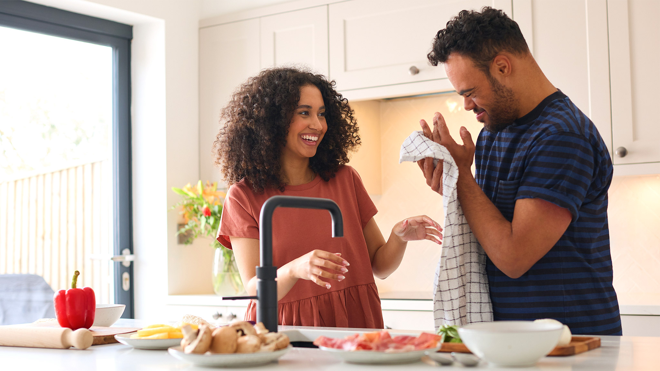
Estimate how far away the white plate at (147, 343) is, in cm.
109.2
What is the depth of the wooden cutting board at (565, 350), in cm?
97.8
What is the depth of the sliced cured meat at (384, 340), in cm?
91.8
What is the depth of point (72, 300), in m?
1.250
